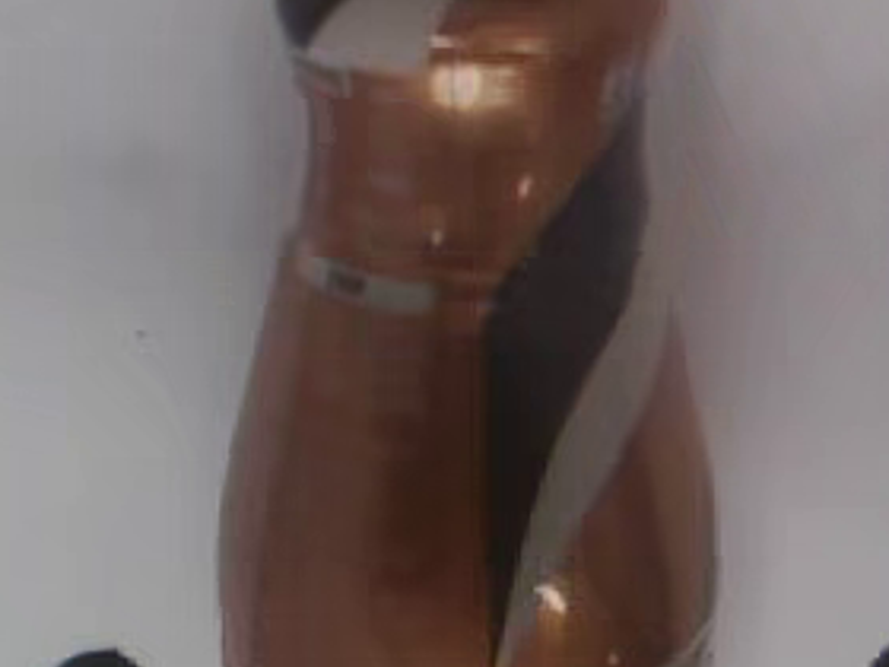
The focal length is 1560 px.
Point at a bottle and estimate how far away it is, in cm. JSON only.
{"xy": [468, 484], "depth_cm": 14.8}
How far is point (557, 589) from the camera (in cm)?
15.1
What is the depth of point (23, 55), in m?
0.188
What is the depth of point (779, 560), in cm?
20.9
